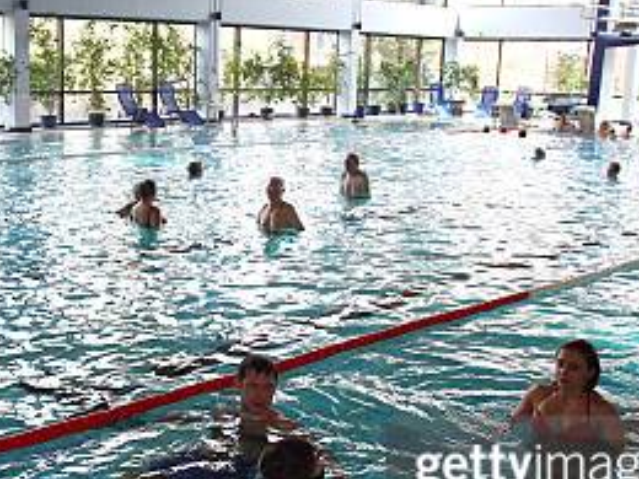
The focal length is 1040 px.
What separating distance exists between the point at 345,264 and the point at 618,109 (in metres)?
28.1

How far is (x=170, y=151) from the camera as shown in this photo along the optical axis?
68.0 feet

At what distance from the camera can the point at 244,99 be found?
103ft

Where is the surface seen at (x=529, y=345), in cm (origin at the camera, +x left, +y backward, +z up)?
(-153, -770, -78)

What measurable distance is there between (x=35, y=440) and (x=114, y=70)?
76.1 ft

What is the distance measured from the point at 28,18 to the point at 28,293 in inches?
703

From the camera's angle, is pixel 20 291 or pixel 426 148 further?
pixel 426 148

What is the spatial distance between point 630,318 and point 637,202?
7505mm

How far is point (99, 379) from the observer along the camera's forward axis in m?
6.36

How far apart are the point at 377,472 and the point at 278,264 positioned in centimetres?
522

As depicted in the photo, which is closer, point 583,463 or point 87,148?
point 583,463

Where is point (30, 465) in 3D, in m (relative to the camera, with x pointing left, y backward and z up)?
(1.42, -4.95, -1.11)

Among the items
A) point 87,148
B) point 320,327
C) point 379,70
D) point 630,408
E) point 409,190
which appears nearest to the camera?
point 630,408

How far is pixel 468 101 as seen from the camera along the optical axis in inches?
1510

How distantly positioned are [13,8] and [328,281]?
17.3m

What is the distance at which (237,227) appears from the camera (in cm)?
1224

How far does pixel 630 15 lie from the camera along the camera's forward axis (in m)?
33.9

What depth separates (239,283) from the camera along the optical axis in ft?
30.7

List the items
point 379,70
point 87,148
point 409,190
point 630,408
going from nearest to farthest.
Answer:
1. point 630,408
2. point 409,190
3. point 87,148
4. point 379,70

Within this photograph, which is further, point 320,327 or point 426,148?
point 426,148

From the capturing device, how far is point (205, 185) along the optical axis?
625 inches

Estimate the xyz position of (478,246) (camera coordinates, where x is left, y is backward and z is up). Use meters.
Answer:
(-1.76, -11.77, -0.09)

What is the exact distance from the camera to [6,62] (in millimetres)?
24123
